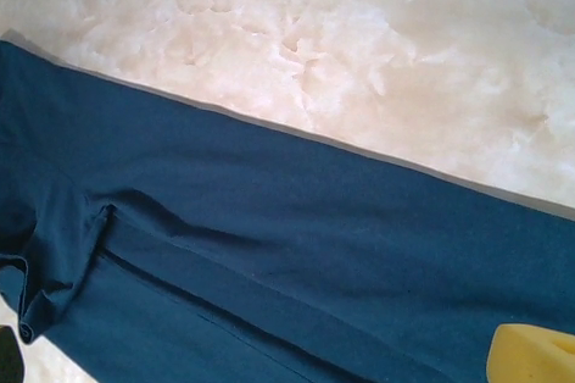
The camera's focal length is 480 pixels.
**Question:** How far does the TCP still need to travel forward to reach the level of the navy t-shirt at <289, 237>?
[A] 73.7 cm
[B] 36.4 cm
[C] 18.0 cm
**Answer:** C

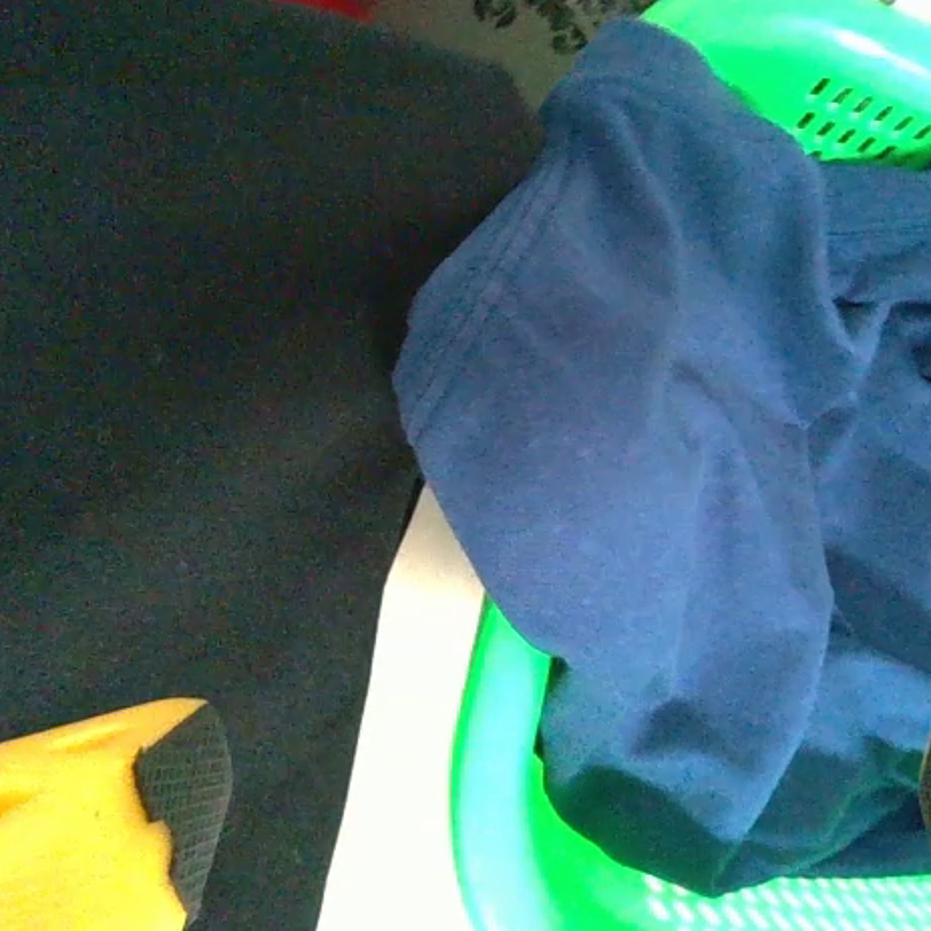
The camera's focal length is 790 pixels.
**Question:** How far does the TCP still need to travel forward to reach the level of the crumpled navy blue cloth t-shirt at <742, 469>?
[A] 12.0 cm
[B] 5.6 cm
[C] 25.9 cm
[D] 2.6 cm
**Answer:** A

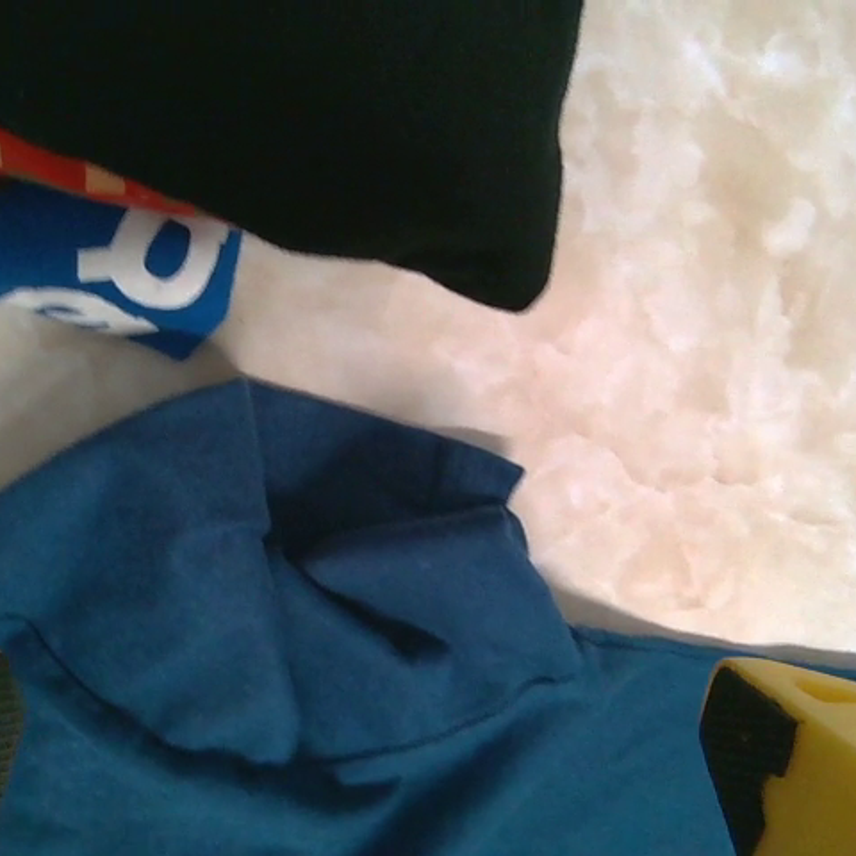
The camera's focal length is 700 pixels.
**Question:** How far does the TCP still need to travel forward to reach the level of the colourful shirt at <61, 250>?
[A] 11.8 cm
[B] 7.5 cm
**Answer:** B

